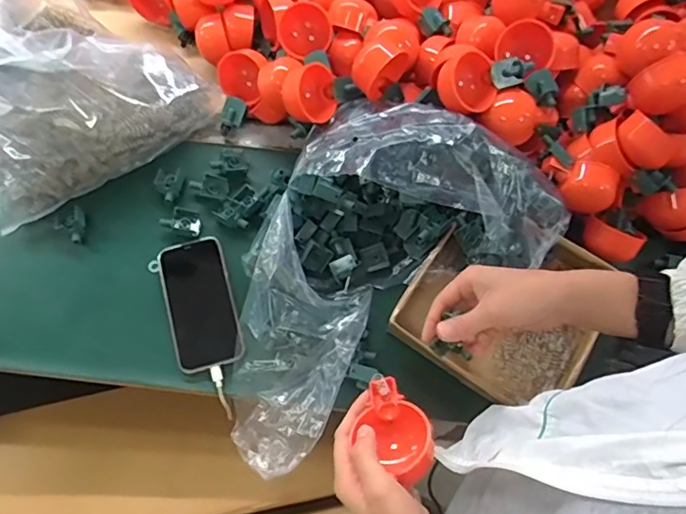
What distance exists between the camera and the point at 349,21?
2.190 ft

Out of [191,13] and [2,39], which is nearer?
[2,39]

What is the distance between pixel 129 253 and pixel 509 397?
461 mm

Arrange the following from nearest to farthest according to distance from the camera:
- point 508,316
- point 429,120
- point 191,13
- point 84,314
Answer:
point 508,316 → point 429,120 → point 84,314 → point 191,13

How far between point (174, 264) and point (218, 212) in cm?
8.1

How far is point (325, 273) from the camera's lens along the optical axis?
61.8 cm

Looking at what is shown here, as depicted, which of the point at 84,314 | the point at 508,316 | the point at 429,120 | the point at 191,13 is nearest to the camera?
the point at 508,316

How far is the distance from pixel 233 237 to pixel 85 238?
0.572ft

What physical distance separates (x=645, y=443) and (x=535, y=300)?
0.178 metres

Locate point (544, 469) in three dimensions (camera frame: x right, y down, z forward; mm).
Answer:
(127, 134, 341)

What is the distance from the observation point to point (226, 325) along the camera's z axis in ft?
1.963

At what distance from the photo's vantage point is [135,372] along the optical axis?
58.8 centimetres

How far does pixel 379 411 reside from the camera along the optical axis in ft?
1.475

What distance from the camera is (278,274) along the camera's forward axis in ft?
1.900

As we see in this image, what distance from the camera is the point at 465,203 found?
55.0cm

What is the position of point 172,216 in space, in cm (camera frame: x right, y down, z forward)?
(-19.8, -4.7, 63.1)

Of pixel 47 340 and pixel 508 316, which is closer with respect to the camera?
pixel 508 316

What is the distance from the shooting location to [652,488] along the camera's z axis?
10.59 inches

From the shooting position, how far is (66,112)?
59.0 centimetres

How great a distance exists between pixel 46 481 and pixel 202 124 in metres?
0.478

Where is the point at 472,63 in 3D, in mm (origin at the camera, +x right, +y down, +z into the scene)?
(139, -208, 582)

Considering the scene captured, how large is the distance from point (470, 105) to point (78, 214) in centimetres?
45.9

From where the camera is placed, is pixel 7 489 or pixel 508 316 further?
pixel 7 489
